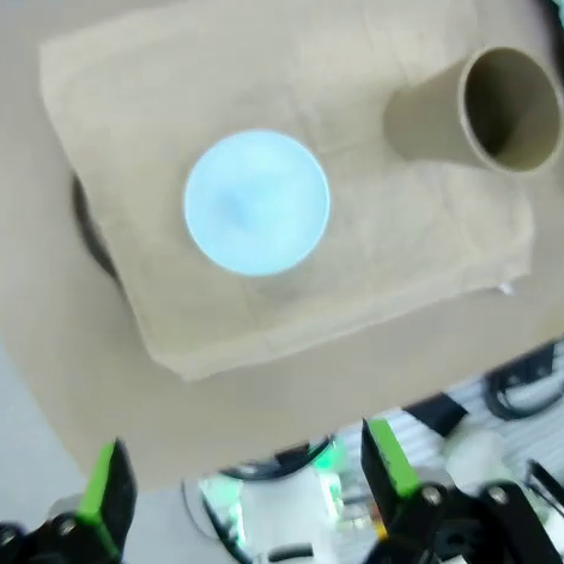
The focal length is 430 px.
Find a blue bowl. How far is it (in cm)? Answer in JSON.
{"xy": [256, 202], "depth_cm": 34.9}
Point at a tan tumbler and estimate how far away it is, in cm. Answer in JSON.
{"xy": [485, 108], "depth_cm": 30.0}
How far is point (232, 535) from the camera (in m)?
0.626
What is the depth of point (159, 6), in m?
0.329
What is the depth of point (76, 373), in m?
0.417
